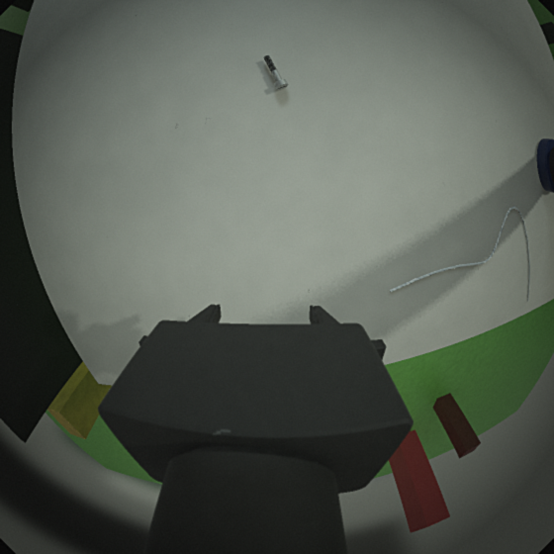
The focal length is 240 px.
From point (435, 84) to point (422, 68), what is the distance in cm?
2.2

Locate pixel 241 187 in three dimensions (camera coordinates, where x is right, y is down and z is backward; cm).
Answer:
(-3.2, -8.1, -20.3)

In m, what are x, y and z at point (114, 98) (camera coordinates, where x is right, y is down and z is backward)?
(-0.170, -0.187, -0.155)

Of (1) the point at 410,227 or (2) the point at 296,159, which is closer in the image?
(2) the point at 296,159

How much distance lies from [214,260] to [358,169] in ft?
0.54

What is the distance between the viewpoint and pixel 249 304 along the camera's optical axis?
250 millimetres

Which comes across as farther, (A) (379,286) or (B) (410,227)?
(A) (379,286)

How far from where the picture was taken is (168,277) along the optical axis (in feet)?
0.78

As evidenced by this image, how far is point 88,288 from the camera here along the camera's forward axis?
241 millimetres

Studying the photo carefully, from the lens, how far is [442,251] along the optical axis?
0.750 feet

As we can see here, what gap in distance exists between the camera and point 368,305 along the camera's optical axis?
25.3cm

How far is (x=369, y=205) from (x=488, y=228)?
183mm

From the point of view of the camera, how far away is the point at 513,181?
18.7 centimetres

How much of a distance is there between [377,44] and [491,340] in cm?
254.1

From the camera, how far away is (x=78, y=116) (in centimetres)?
15.6

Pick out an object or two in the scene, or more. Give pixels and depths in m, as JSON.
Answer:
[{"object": "bolt", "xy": [275, 74], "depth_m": 0.153}]

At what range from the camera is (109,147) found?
17.8 cm
